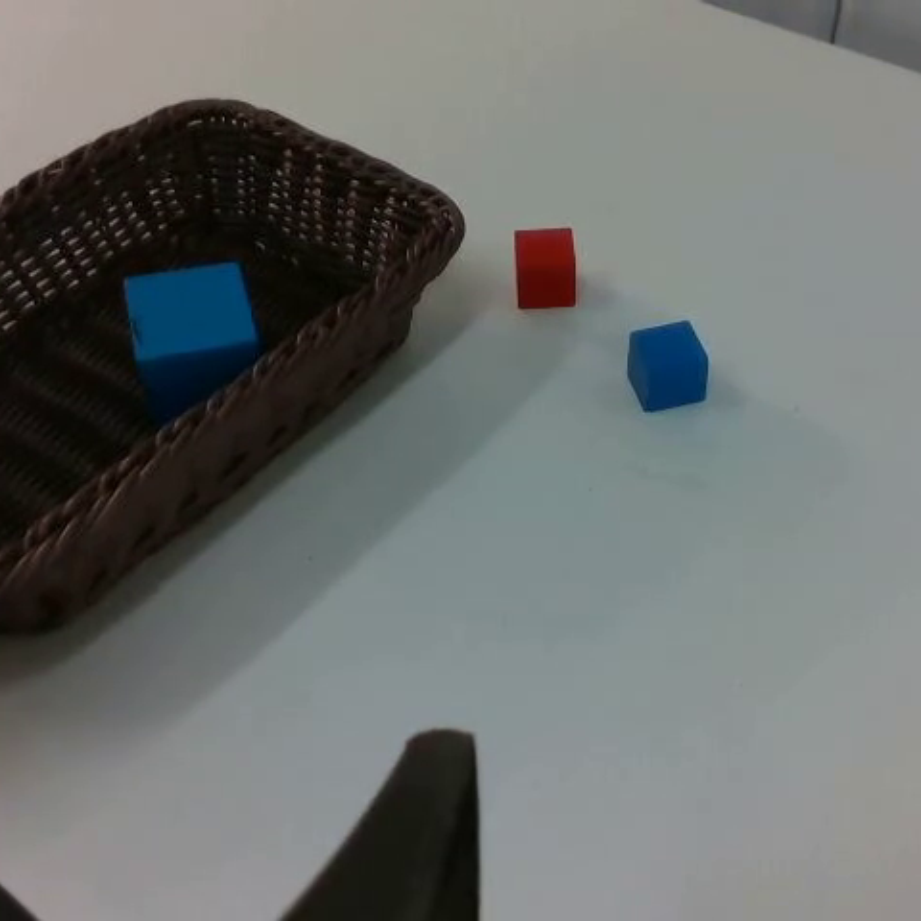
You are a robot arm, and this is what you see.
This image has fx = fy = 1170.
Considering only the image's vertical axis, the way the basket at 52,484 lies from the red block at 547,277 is down.
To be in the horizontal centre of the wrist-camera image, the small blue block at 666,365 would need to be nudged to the left.
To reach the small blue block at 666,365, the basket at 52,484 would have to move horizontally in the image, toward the right.
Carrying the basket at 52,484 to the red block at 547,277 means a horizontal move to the right in the frame.
